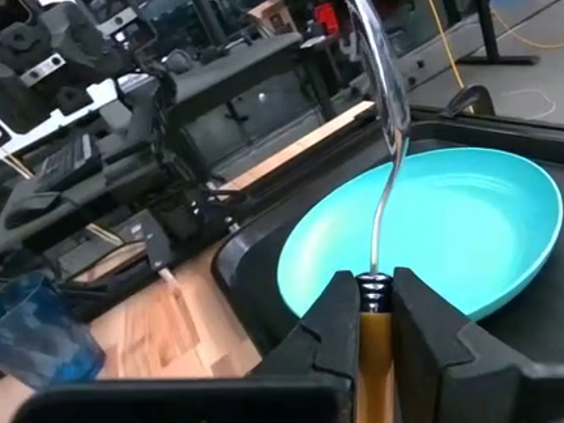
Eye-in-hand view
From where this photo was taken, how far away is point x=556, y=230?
27.8 cm
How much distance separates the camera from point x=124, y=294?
57.5 cm
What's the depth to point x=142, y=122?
58.8 cm
